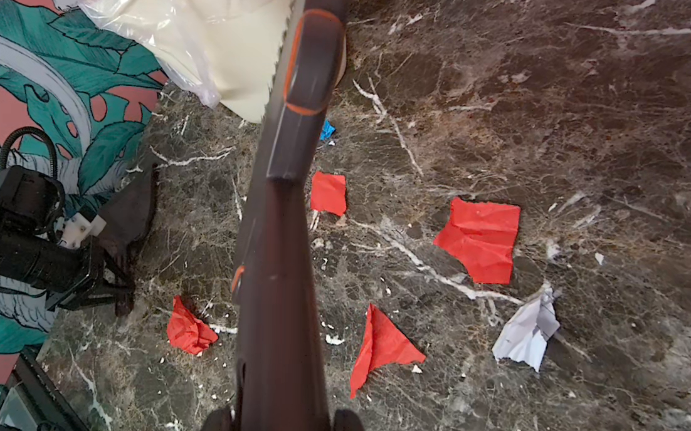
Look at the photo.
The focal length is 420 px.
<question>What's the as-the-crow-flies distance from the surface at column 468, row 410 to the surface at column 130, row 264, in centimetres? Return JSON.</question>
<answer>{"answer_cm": 53.2}</answer>
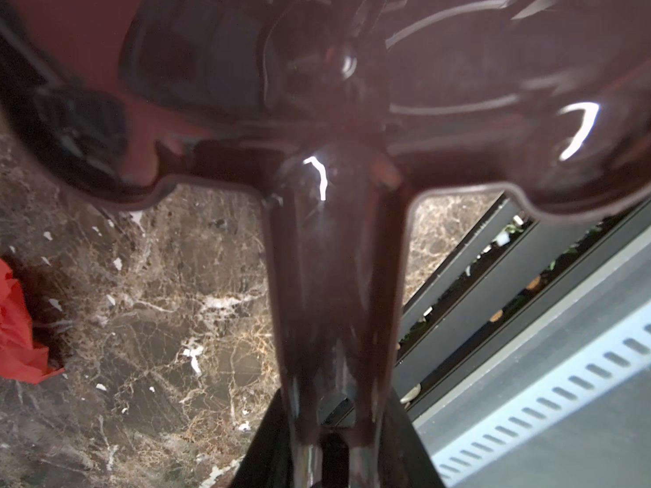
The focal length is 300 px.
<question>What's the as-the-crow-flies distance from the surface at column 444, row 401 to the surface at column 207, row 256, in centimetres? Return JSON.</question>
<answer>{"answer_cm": 16.1}</answer>
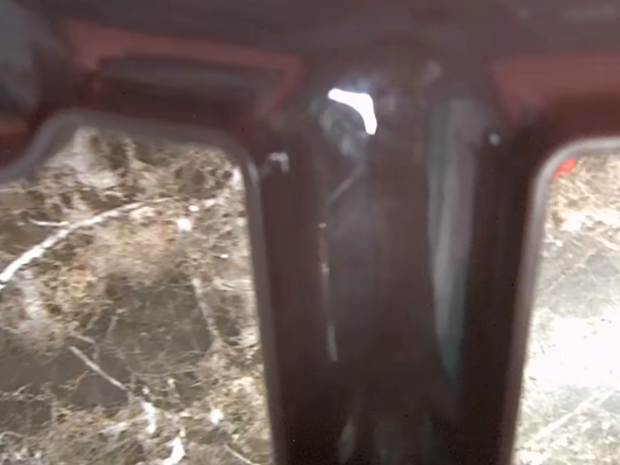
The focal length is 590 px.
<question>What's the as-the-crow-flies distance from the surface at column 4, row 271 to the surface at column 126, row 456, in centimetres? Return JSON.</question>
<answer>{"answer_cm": 12.8}</answer>
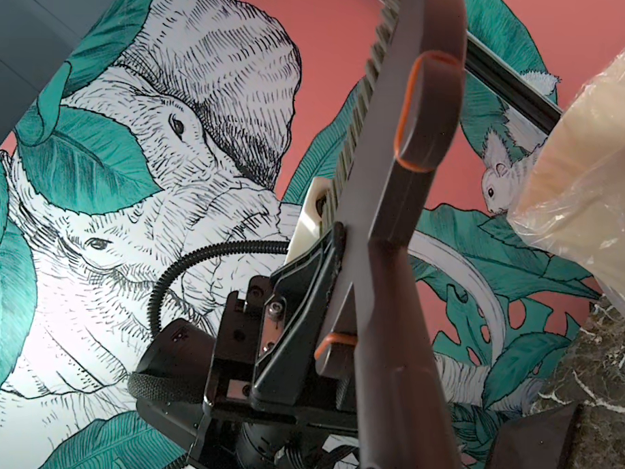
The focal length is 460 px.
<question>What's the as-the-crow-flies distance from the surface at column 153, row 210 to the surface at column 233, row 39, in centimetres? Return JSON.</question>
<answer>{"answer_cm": 30.7}</answer>
